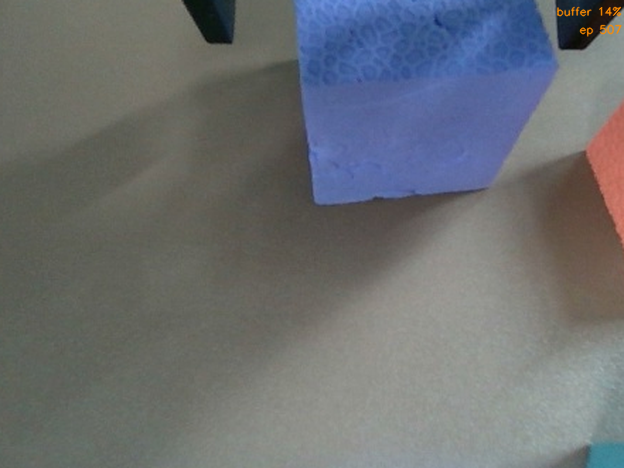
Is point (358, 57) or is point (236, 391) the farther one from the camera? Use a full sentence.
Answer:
Out of point (358, 57) and point (236, 391), the one further from the camera is point (236, 391).
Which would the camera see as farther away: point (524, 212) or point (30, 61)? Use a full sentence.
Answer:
Out of point (524, 212) and point (30, 61), the one further from the camera is point (30, 61).
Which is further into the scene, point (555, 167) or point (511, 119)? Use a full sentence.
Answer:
Between point (511, 119) and point (555, 167), the one that lies farther from the camera is point (555, 167).
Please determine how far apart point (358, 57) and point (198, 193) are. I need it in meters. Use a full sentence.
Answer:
The Euclidean distance from point (358, 57) to point (198, 193) measures 0.076m.
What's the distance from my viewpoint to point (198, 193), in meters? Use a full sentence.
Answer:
The image puts point (198, 193) at a depth of 0.175m.
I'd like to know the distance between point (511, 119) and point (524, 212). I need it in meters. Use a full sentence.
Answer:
A straight line from point (511, 119) to point (524, 212) would be 0.043m long.
